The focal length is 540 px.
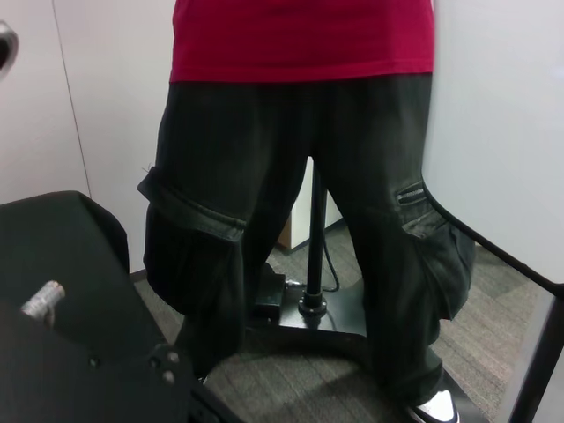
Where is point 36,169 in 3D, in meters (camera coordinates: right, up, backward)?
(-0.525, 0.097, -1.188)

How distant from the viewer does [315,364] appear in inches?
51.54

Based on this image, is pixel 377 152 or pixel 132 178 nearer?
pixel 377 152

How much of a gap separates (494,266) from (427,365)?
2.530ft

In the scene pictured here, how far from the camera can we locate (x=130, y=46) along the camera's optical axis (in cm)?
117.5

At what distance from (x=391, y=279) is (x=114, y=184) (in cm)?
76.9

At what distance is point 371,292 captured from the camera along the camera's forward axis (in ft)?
3.03

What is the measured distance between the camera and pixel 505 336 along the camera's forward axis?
142.9cm

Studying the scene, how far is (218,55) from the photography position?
2.124ft

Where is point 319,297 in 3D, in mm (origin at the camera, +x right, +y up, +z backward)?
(107, -207, -1328)

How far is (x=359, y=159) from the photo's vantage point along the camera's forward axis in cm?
75.0

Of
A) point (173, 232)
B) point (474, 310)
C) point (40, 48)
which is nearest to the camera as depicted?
point (173, 232)

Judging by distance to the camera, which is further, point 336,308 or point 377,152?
point 336,308

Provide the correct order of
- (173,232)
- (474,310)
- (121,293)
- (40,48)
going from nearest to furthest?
(121,293) < (173,232) < (40,48) < (474,310)

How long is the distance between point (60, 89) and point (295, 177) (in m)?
0.61

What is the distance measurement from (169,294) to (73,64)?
582mm

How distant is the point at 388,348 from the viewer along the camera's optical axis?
97.9 centimetres

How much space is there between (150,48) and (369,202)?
68.9 centimetres

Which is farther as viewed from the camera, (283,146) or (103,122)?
(103,122)

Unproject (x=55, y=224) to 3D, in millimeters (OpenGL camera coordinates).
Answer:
(-263, -12, -644)

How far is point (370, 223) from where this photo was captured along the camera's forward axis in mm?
808

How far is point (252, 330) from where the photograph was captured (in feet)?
4.41

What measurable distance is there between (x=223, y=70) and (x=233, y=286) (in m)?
0.35
